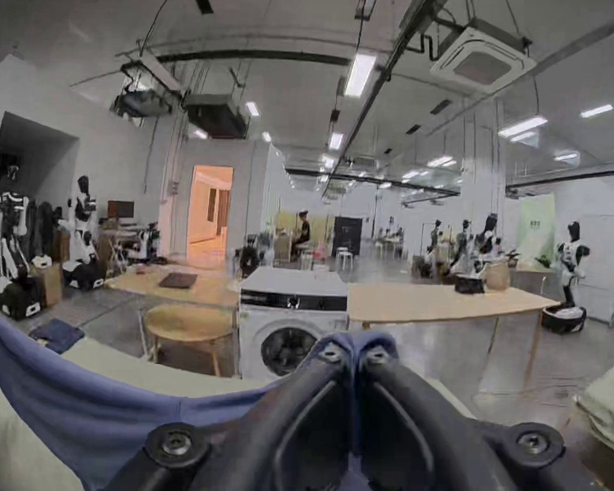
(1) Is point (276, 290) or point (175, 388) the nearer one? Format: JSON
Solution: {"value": "point (175, 388)"}
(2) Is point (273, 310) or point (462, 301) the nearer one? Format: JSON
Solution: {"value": "point (273, 310)"}
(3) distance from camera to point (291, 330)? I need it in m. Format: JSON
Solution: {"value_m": 1.32}
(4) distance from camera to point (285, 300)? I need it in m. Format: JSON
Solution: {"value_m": 1.32}
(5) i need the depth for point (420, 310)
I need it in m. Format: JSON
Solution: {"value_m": 1.43}
